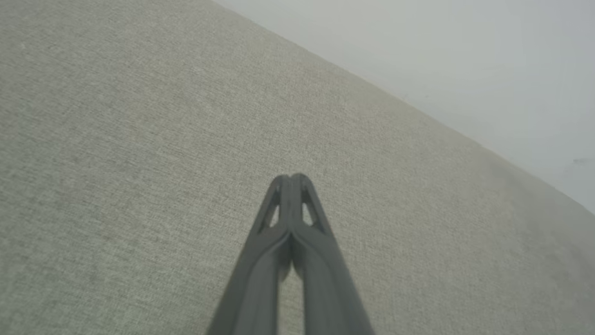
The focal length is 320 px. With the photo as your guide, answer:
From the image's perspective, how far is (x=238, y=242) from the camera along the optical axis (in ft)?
0.654

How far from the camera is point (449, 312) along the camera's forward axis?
0.242 meters

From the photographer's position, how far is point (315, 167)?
10.78 inches

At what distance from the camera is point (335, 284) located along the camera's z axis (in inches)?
2.71

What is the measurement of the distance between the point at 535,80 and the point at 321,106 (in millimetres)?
550

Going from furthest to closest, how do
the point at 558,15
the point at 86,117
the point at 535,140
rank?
the point at 535,140
the point at 558,15
the point at 86,117

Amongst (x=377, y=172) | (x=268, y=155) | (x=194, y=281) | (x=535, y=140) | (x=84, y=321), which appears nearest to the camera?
(x=84, y=321)

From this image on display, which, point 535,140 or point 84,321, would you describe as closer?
point 84,321

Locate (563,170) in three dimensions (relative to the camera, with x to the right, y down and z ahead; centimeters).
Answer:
(66.6, 0.8, 75.8)

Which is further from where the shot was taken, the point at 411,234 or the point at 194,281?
the point at 411,234

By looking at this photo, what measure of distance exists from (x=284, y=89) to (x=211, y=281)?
21.7 centimetres

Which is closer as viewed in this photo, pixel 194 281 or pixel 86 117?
pixel 194 281

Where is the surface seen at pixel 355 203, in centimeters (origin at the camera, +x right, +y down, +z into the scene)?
(4.9, 3.0, 26.6)

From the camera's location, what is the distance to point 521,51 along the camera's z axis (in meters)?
0.589

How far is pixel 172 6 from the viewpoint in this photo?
14.16 inches

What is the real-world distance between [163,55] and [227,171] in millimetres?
138

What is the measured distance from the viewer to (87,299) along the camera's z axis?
0.497ft

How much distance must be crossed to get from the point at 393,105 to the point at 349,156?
185 mm

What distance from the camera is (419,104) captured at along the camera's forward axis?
696 mm

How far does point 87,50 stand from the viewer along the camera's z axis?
0.816 ft

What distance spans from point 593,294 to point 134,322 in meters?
0.477

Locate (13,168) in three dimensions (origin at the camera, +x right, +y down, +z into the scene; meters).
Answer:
(-0.154, 0.001, 0.171)

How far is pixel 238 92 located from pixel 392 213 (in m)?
0.179
